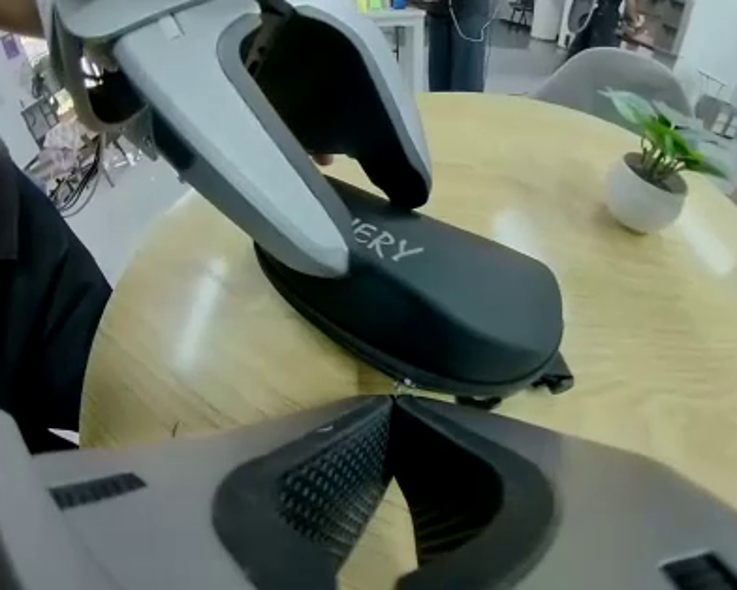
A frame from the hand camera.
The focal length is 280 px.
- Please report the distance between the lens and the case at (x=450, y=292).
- 0.091m.
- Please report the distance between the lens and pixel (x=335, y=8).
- 0.083m.
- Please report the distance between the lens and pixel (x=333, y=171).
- 0.239m.
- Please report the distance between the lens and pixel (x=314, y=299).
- 0.117m.
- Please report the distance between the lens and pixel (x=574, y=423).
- 0.107m.
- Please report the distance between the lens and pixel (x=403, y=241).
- 0.104m.
